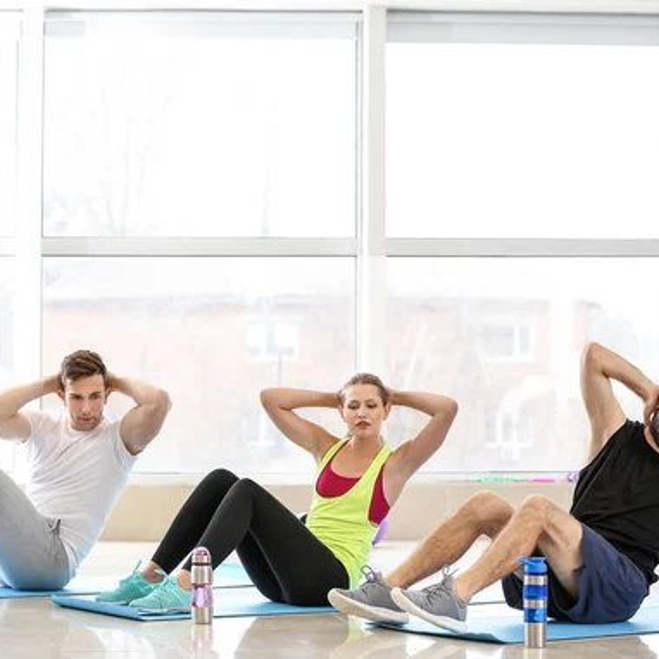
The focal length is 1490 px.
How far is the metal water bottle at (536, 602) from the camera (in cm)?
405.5
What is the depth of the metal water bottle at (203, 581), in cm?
437.5
